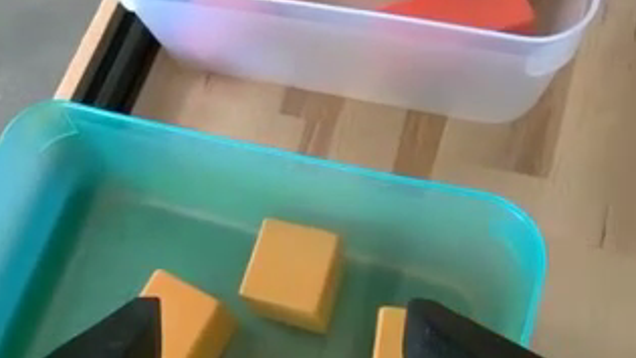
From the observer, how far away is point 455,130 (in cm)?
28.1

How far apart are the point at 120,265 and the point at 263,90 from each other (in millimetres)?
102

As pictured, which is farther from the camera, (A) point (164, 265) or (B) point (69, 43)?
(B) point (69, 43)

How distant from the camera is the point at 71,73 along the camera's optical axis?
0.321 metres

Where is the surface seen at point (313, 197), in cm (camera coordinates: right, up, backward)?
(-0.2, -0.7, -23.6)

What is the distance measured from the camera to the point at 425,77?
0.258 m

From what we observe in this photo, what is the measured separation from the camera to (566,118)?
278mm

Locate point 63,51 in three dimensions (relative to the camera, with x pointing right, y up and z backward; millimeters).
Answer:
(-576, 288, -1433)

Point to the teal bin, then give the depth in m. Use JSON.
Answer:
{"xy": [19, 282], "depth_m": 0.246}

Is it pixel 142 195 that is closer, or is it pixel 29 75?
pixel 142 195

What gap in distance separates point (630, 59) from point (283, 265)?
169 mm

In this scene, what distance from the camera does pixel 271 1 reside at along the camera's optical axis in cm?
23.7

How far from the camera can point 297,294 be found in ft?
0.742

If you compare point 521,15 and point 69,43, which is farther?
point 69,43

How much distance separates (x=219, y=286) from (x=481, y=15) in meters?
0.154

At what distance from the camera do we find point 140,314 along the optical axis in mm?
94

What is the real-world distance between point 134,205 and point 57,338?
2.54 inches

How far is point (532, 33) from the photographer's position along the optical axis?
0.936 ft
